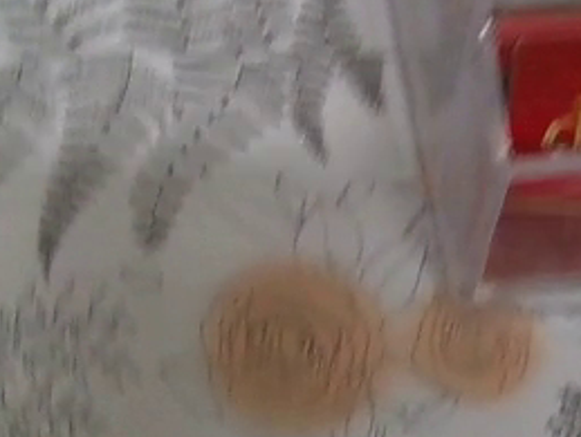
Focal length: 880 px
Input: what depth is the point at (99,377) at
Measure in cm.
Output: 18.8 cm
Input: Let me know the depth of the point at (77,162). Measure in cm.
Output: 20.5 cm
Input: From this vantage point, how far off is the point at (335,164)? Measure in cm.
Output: 20.9 cm
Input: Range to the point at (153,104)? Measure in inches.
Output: 8.3 in
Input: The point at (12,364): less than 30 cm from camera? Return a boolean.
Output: True
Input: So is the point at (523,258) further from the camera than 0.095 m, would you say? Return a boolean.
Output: True
